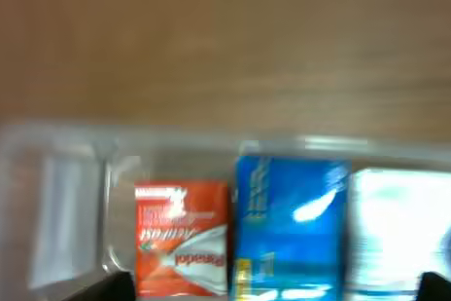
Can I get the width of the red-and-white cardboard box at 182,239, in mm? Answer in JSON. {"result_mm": 66}
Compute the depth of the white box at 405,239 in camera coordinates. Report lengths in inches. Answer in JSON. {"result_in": 8.7}
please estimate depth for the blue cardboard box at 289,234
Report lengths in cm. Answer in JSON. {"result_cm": 23.2}
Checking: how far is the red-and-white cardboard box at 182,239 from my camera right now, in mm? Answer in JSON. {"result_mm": 232}
